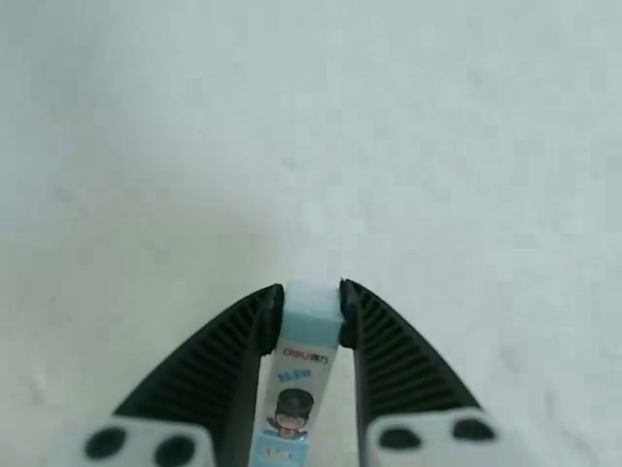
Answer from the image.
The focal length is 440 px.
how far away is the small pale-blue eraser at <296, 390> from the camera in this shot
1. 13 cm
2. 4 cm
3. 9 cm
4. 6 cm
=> 1
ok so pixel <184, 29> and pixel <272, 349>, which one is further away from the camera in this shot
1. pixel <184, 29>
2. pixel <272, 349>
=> 1
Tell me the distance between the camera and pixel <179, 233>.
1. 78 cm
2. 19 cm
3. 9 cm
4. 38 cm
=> 2
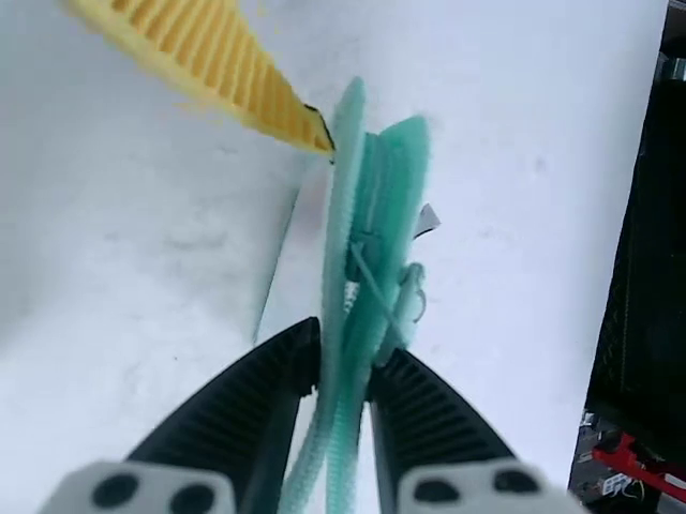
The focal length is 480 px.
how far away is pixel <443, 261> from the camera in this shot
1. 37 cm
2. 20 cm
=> 1
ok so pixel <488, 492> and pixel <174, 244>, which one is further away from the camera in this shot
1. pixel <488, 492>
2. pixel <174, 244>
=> 2
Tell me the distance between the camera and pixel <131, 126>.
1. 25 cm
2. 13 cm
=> 1
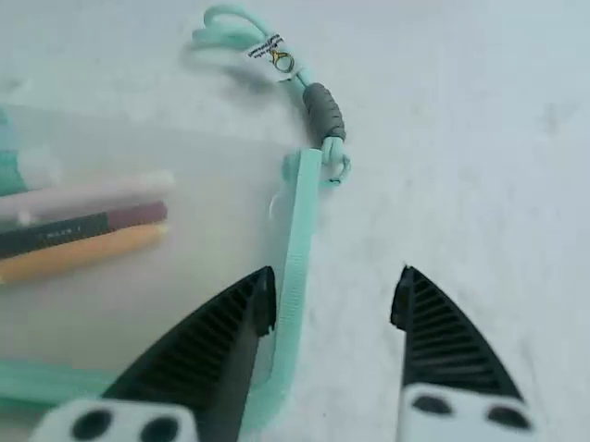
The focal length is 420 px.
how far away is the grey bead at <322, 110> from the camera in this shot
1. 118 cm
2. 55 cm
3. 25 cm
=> 3
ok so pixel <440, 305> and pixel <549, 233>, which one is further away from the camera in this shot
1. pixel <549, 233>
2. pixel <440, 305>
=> 1
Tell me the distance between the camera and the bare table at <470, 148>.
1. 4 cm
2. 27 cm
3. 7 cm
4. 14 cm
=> 2
